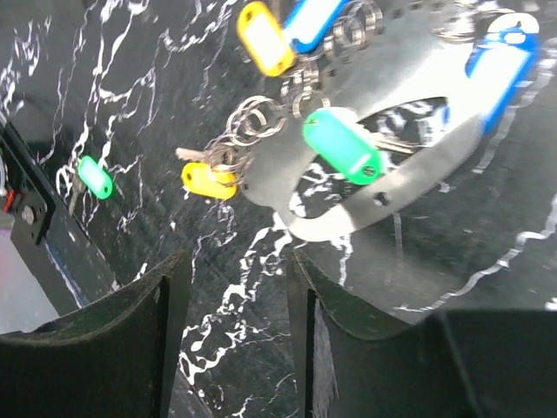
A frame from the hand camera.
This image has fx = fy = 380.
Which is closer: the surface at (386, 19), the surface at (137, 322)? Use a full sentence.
Of the two, the surface at (386, 19) and the surface at (137, 322), the one nearest the camera is the surface at (137, 322).
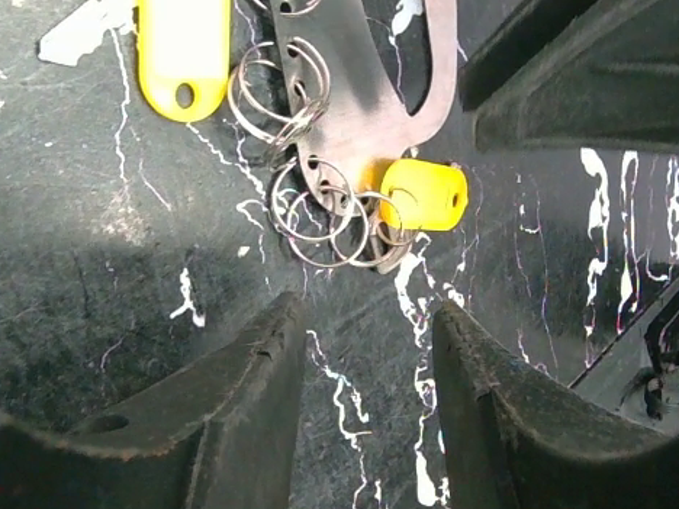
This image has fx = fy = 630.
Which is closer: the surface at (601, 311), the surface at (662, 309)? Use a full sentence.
Of the two, the surface at (601, 311) and the surface at (662, 309), the one nearest the camera is the surface at (601, 311).
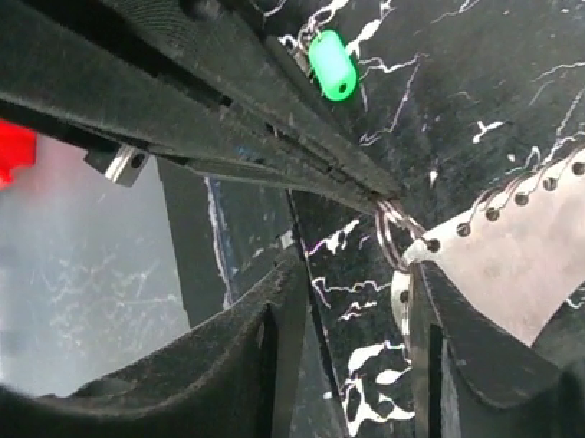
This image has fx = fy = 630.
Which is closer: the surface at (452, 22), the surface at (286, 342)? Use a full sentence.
Of the two, the surface at (452, 22) and the surface at (286, 342), the one nearest the camera is the surface at (286, 342).
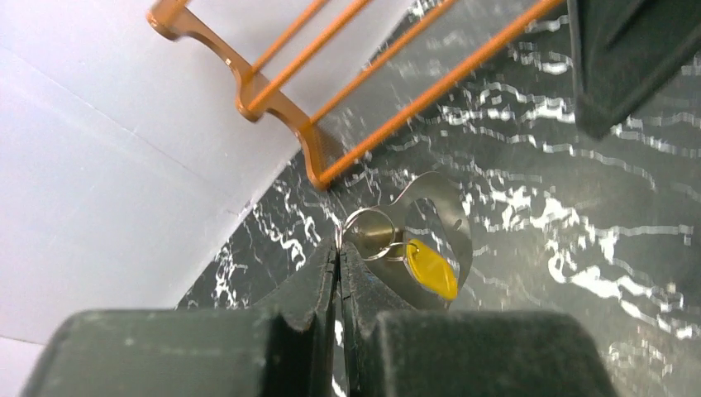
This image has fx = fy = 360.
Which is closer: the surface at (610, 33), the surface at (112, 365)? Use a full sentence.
Of the two, the surface at (610, 33) and the surface at (112, 365), the one nearest the camera is the surface at (112, 365).
